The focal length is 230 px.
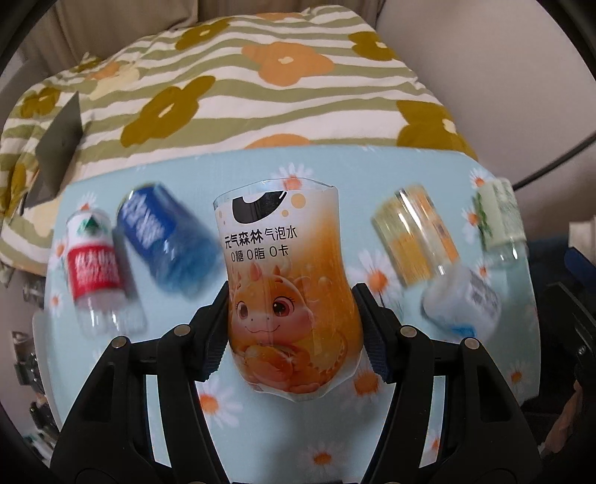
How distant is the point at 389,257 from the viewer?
8.79 inches

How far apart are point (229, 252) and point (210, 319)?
2.8 centimetres

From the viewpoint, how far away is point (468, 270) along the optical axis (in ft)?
0.544

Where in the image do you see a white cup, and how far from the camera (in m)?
[462,302], 0.153 m

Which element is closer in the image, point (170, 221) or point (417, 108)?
point (170, 221)

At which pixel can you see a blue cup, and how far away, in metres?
[167, 234], 0.154 metres

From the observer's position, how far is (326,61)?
0.609 meters

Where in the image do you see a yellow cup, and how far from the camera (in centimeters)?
(417, 234), 17.6 centimeters

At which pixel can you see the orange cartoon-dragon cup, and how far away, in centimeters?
(287, 282), 7.7 centimeters

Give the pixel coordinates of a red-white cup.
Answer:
[95,260]

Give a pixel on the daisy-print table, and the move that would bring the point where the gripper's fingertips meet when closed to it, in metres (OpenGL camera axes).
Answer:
[335,167], offset (0.044, 0.103, -0.123)

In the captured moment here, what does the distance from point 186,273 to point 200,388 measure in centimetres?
11.7

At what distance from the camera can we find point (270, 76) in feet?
1.855

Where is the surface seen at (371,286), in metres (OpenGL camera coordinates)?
(0.073, -0.058, -0.212)

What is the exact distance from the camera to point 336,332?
3.05 inches

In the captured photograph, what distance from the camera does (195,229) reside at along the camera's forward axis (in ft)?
0.532

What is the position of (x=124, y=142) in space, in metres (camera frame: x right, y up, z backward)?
(-0.477, 0.237, -0.473)

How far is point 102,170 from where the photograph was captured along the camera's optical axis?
43.6 cm

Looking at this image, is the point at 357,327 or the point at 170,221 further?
the point at 170,221

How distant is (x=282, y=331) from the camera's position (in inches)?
2.86

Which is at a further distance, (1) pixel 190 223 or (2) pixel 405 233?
(2) pixel 405 233

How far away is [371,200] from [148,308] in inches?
10.46

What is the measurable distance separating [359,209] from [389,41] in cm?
122.8
